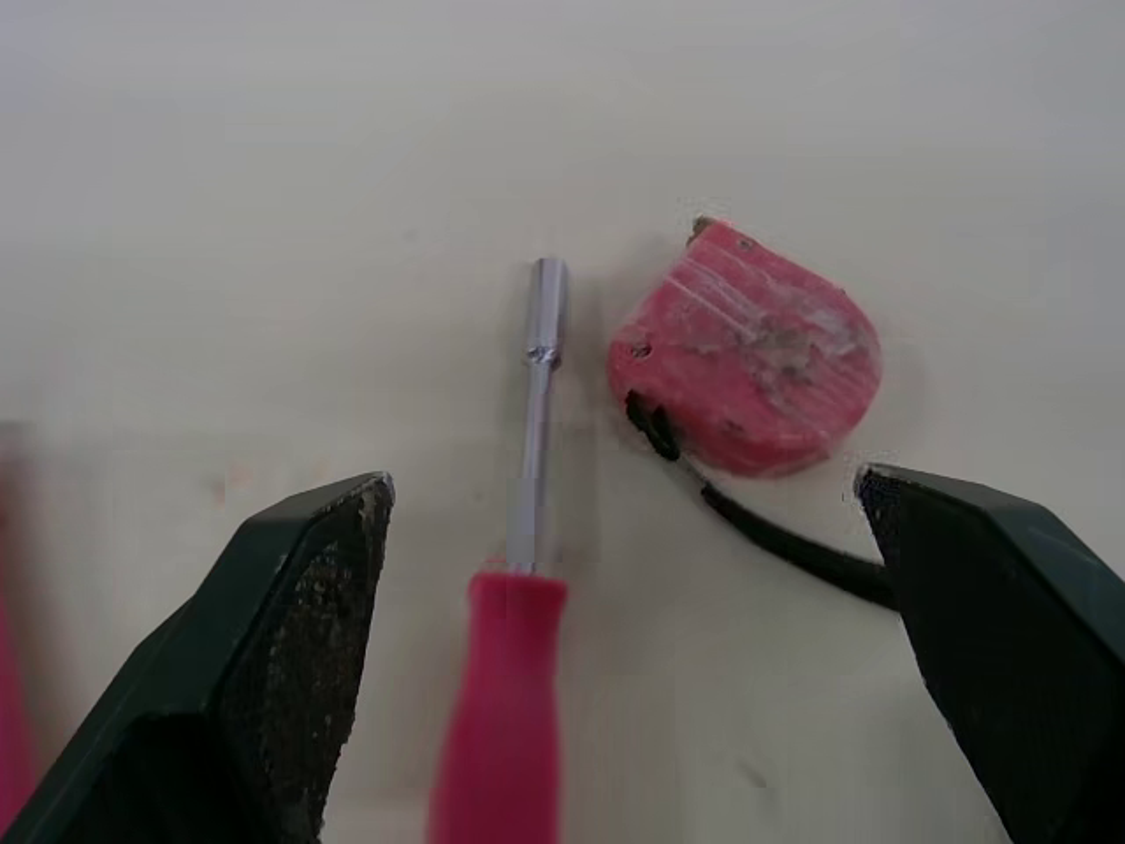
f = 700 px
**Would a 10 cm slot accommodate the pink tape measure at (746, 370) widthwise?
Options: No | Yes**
Yes

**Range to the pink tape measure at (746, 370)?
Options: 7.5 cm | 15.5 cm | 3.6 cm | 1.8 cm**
15.5 cm

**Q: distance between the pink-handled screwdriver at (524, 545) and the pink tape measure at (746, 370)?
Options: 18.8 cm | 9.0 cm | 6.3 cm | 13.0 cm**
6.3 cm

